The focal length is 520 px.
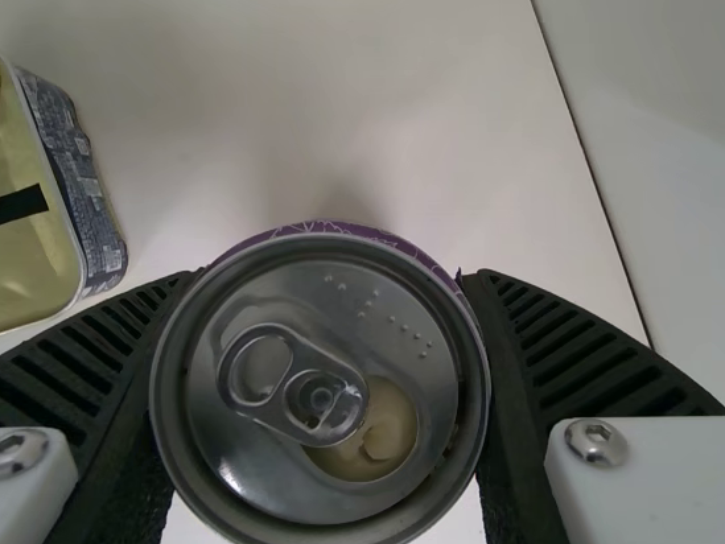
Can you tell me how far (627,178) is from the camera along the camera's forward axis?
0.732 feet

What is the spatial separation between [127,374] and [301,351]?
3.1 centimetres

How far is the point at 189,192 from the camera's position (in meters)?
0.227

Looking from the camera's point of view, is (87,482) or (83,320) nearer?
(87,482)

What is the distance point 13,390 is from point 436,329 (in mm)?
66

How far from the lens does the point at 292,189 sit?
22.8cm

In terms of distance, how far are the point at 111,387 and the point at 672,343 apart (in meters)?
0.239

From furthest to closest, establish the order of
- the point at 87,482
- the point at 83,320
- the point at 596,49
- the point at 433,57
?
the point at 433,57 → the point at 596,49 → the point at 83,320 → the point at 87,482

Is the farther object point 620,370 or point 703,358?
point 703,358

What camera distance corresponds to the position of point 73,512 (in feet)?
0.213

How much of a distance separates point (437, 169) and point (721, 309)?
0.144 metres

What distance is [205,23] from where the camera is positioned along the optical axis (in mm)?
219

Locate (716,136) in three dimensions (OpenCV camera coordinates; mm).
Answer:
(148, -56, 209)

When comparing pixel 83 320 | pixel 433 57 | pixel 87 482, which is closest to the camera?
pixel 87 482

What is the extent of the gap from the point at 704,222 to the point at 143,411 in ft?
0.770

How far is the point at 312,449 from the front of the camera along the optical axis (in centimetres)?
8.5

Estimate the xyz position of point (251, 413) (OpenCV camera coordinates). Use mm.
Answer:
(-17, 22, 82)

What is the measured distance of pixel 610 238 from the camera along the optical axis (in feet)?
0.773

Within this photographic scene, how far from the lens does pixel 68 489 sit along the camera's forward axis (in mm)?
66

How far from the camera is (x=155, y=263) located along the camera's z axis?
0.230 meters

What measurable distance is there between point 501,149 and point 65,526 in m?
0.211

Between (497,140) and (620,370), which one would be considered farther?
(497,140)

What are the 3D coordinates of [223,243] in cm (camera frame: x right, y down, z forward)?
(-6.1, -1.3, 23.0)
